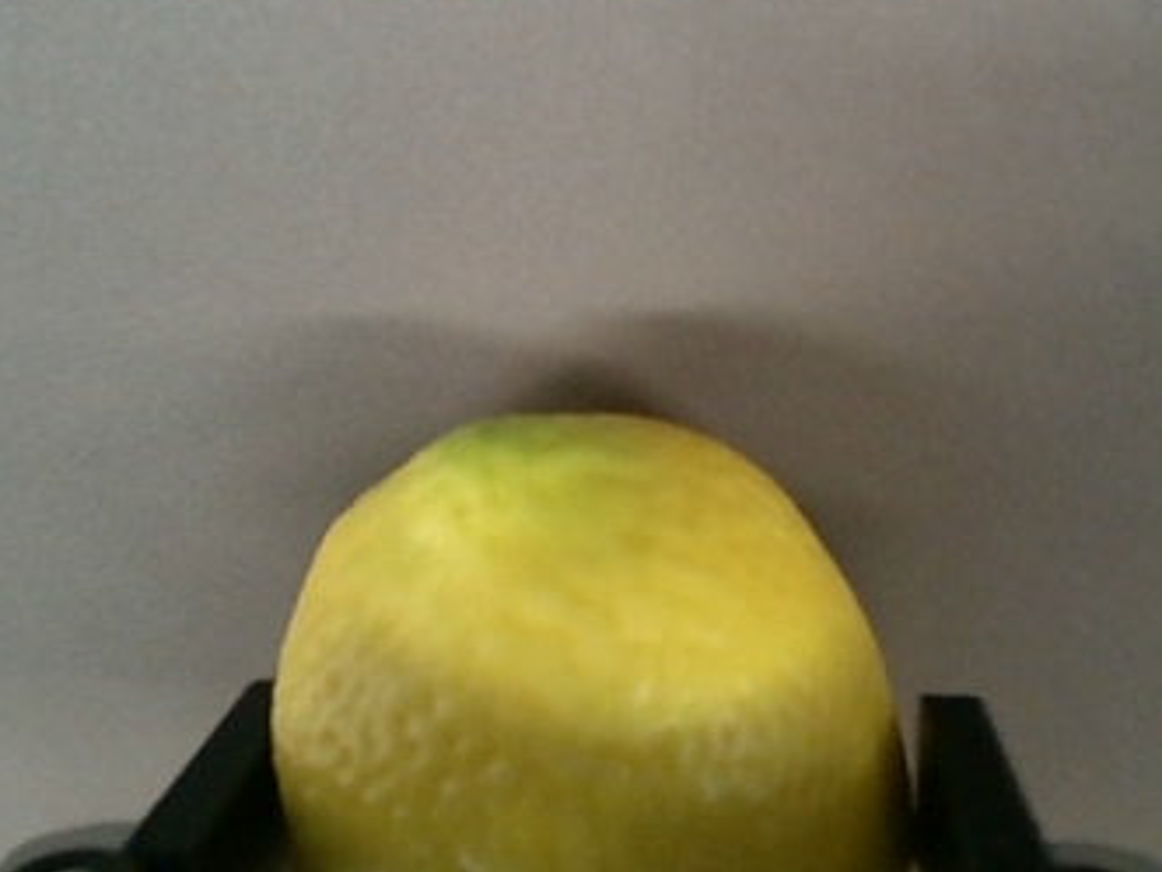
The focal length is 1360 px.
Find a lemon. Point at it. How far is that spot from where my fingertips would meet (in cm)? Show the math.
Where the fingertips would meet: pixel (615, 784), depth ≈ 16.4 cm
Lemon: pixel (593, 772), depth ≈ 12.1 cm
Ahead = object depth - fingertip depth = 12.1 - 16.4 = -4.3 cm
Right of the fingertips ≈ 0.1 cm
Down from the fingertips ≈ -1.7 cm
Straight-line distance = √(ahead² + right² + down²) = √((-4.3)² + 0.1² + (-1.7)²) = 4.6 cm
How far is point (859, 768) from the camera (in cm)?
13.5
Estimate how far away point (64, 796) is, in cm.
19.2
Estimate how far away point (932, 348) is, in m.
0.161
